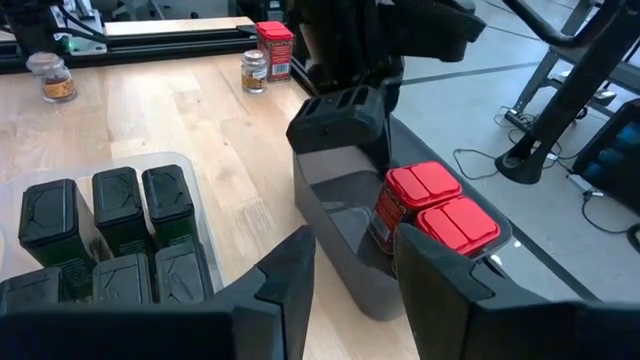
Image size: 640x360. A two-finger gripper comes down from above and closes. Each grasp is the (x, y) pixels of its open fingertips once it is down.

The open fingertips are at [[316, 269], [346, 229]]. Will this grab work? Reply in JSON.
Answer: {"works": true}

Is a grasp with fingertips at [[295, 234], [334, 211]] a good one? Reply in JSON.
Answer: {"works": true}

